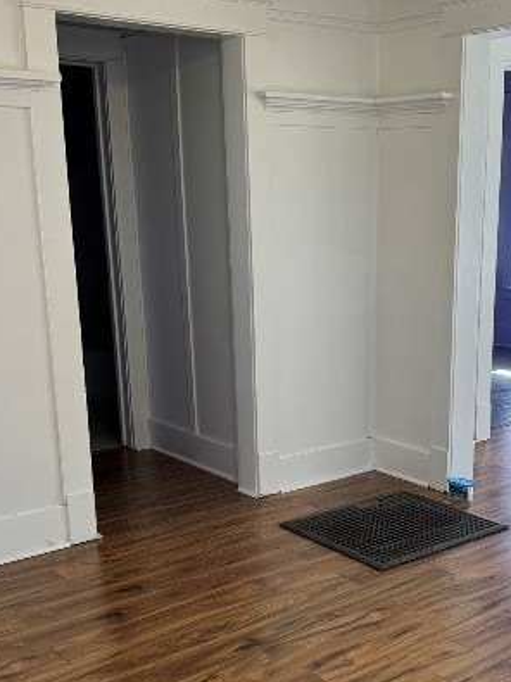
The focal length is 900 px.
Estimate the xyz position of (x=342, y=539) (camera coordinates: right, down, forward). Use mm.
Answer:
(386, 884, 3916)

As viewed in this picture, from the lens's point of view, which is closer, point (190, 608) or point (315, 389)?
point (190, 608)

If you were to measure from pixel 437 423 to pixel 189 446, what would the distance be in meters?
1.48

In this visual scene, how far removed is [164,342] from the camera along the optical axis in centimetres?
529

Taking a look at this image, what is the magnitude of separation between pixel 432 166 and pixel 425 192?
0.13 m

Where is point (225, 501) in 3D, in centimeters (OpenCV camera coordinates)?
(-15, 81, 451)

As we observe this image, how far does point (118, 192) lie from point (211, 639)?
296 cm

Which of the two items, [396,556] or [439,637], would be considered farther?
[396,556]

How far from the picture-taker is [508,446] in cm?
530

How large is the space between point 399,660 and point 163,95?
128 inches

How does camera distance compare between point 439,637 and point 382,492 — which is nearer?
point 439,637

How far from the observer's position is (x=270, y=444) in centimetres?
454

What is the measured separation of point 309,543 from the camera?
391 centimetres

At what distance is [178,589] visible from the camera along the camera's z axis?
138 inches

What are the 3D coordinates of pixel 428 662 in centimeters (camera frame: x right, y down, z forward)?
(58, 107, 287)

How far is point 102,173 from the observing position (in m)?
5.37

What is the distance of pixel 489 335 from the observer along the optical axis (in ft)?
18.0

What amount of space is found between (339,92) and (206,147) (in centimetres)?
71

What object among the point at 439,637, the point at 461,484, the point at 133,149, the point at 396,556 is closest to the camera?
the point at 439,637

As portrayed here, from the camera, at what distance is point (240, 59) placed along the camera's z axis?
422cm

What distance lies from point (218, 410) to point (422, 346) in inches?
45.4

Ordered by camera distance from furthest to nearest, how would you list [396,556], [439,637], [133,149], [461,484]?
[133,149], [461,484], [396,556], [439,637]

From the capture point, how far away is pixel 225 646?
9.99 ft
